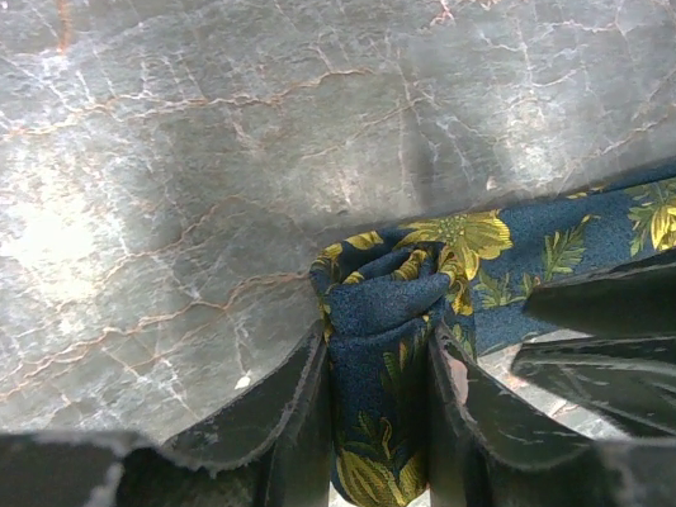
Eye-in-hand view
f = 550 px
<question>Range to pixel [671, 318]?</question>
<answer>5.8 inches</answer>
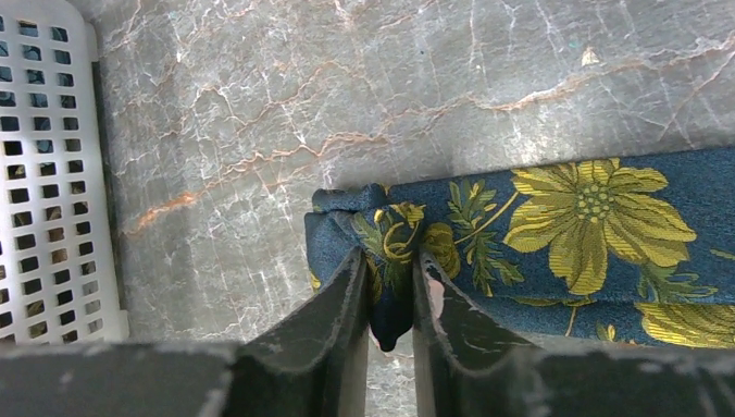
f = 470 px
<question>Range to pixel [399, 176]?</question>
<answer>6.3 inches</answer>
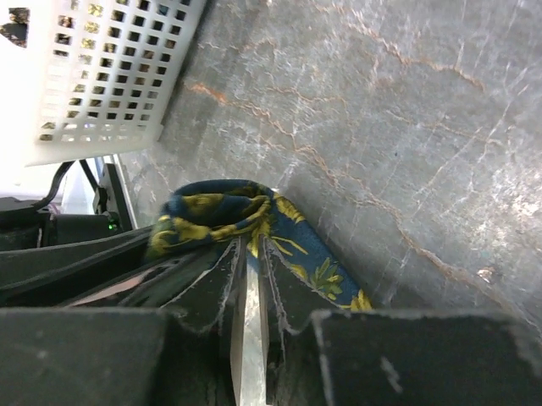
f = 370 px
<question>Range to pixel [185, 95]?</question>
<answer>11.1 inches</answer>
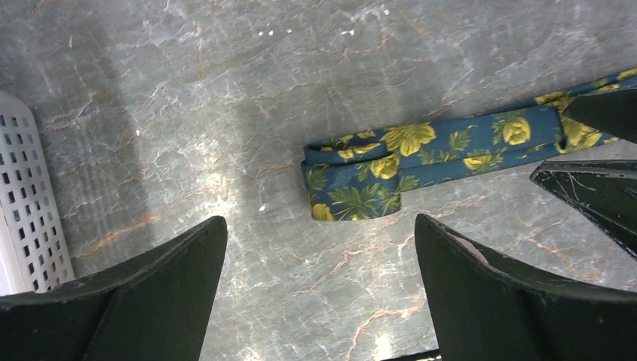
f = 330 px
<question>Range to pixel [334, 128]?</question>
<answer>10.1 inches</answer>
